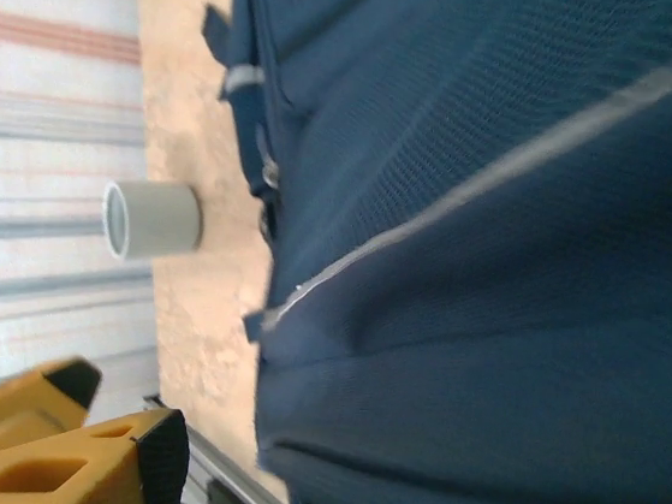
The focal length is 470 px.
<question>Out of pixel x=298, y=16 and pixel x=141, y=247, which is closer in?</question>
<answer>Pixel x=298, y=16</answer>
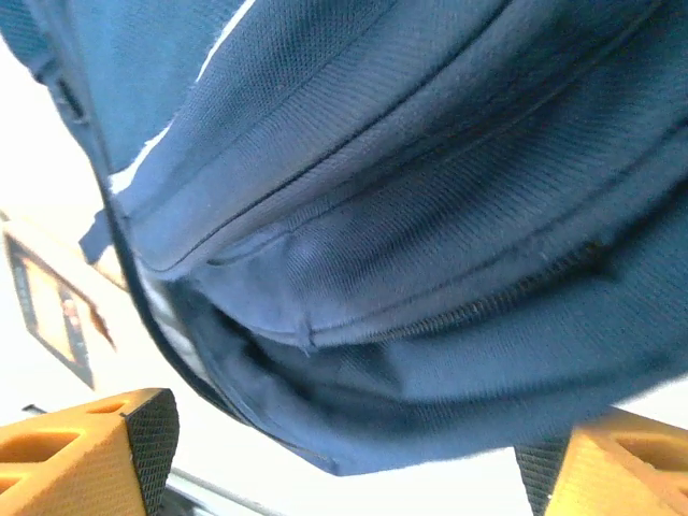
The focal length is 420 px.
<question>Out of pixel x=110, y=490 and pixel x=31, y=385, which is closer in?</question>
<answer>Pixel x=110, y=490</answer>
